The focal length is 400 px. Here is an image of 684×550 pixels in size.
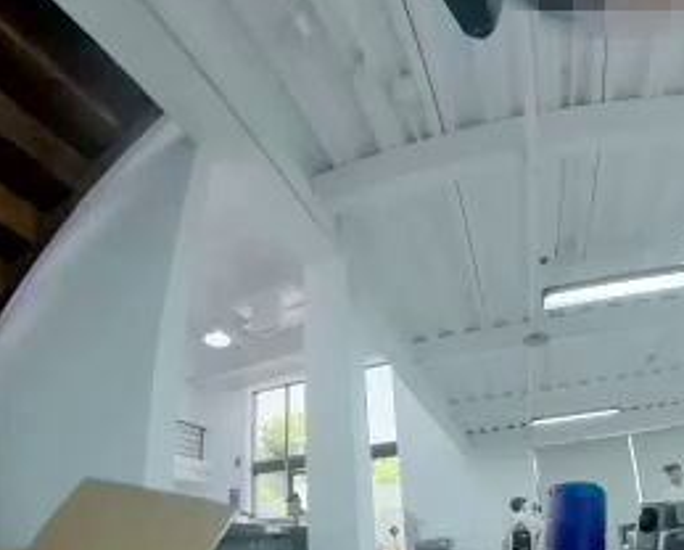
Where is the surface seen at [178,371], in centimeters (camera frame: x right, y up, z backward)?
(-49.0, -26.1, -113.3)

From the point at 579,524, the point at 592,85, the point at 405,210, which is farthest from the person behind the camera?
the point at 405,210

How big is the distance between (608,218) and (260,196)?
206.8cm

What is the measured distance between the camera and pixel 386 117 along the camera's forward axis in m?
1.911

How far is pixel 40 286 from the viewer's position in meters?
1.770

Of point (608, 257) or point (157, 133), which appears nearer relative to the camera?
point (157, 133)

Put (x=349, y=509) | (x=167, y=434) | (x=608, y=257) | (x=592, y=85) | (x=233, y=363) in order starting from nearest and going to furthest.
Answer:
(x=167, y=434), (x=349, y=509), (x=592, y=85), (x=608, y=257), (x=233, y=363)

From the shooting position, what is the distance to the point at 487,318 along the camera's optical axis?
3.312 meters

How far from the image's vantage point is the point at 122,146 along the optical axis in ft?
5.206

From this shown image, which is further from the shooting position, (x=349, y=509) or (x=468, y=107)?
(x=468, y=107)

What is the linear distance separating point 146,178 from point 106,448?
115.8cm

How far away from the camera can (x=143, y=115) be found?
1.626m

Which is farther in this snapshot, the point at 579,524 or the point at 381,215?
the point at 381,215

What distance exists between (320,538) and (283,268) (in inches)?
90.03

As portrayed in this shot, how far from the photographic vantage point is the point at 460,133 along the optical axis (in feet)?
6.322

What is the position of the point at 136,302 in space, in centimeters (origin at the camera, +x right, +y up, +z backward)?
(-66.8, -5.8, -126.7)

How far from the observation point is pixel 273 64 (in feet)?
5.588

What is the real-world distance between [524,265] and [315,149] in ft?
5.407

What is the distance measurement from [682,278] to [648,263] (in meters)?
0.496

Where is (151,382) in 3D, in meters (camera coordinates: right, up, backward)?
(-0.531, -0.266, -1.036)

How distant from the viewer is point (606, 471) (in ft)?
14.096

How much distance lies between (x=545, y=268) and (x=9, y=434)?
10.629 feet

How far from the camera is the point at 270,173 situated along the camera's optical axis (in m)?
1.759
